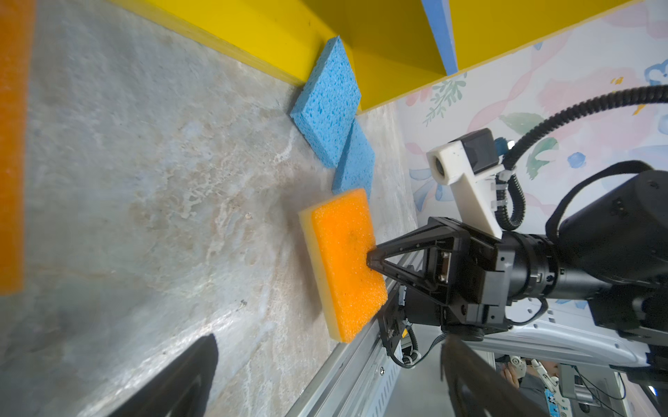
**Tell me the sideways distance I'd have to cover to line up with the yellow sponge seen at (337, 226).**
Right 1.0 cm.

**How far should the end effector advance along its axis to be level with the yellow sponge?**
Roughly 11.1 cm.

